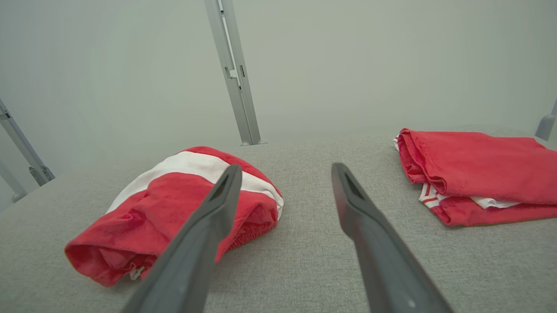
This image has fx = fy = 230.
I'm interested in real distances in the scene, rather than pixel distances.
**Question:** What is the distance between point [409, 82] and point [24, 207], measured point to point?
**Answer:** Somewhere around 96.8 centimetres.

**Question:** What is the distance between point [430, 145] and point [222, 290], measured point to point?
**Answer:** Somewhere around 30.4 centimetres.

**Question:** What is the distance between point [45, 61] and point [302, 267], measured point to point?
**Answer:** Somewhere around 111.7 centimetres.

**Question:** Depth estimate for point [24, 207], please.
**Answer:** It's about 41.6 centimetres away.

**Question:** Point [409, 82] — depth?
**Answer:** About 66.3 centimetres from the camera.

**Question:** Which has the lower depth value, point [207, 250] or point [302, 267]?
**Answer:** Point [207, 250] is closer.

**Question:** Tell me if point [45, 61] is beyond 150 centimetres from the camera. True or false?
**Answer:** False

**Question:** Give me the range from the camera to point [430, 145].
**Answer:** About 30.0 centimetres from the camera.

